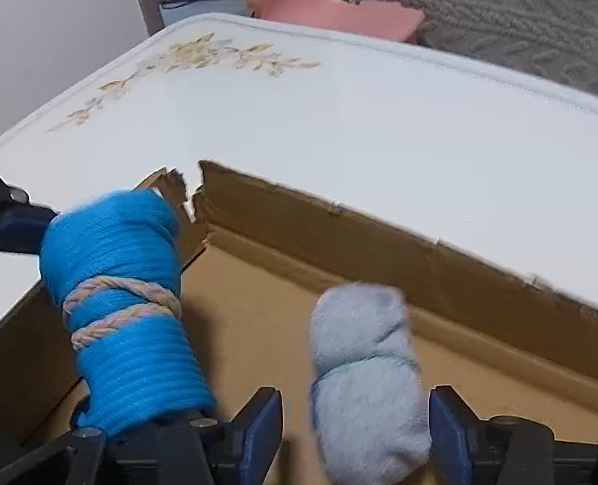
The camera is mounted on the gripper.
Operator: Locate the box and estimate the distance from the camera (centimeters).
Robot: (574, 317), 16.3 cm
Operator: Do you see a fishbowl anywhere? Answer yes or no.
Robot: No.
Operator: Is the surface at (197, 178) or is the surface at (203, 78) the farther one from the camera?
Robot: surface at (203, 78)
